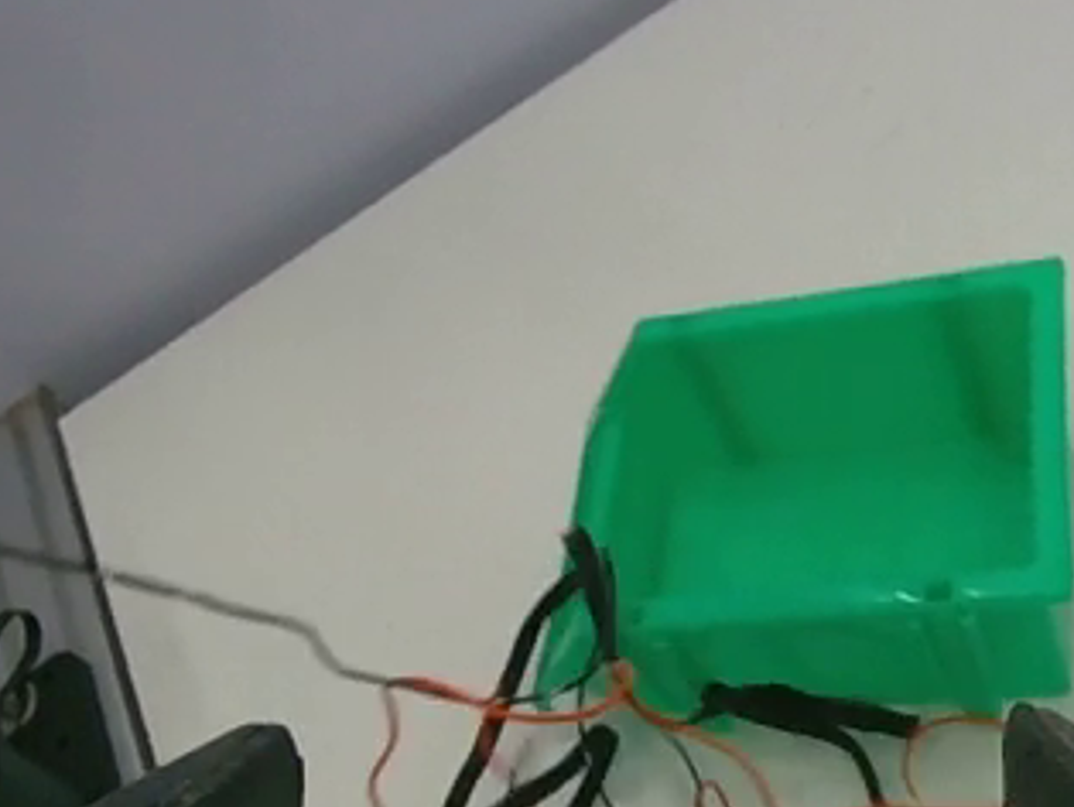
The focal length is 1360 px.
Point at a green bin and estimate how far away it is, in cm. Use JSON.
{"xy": [819, 494], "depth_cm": 48.9}
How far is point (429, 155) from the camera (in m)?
0.711
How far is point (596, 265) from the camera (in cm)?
59.9
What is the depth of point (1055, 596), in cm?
34.8
